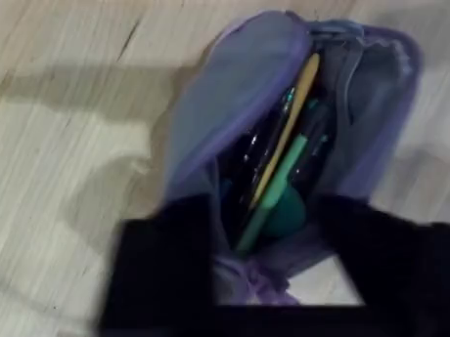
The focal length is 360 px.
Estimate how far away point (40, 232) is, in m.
0.253
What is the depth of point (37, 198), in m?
0.250
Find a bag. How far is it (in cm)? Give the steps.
Position in the image: (370, 68)
Edges: (180, 98), (368, 197)
Span in pixels = sqrt((368 - 180)^2 + (197 - 98)^2) = 212 px
Actual span: about 12.4 cm
Depth = focal length * actual span / span in pixels = 360 * 12.4 / 212 = 21.1 cm
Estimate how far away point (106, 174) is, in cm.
25.4
